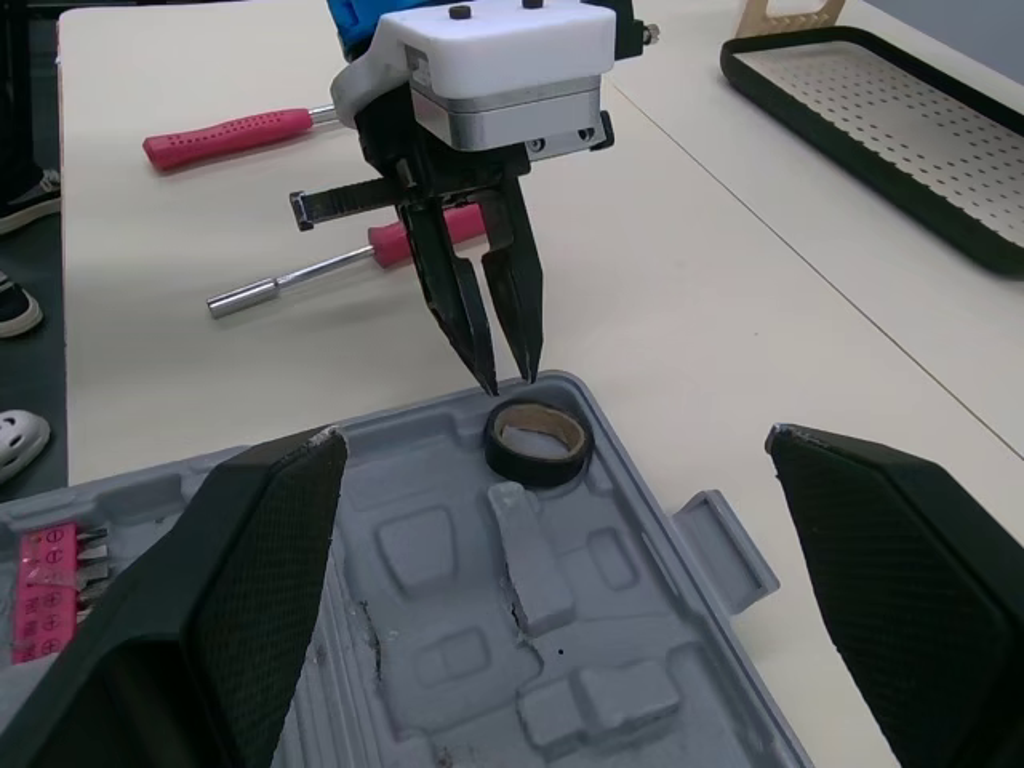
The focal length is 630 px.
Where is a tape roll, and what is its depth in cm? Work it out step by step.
Pixel: (532, 471)
Opposite edges: (486, 426), (584, 462)
Size in the image = √((584 − 486)² + (462 − 426)²) = 104 px
True size ≈ 4.1 cm
Depth = focal length × true size / size in the image = 630 × 4.1 / 104 = 24.8 cm
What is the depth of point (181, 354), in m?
0.288
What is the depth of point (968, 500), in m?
0.069
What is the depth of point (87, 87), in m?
0.434
